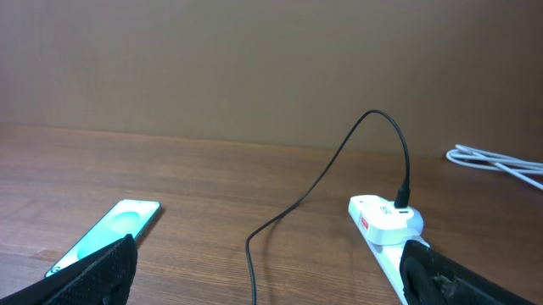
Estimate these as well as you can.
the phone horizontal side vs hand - left
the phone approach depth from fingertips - 229 mm
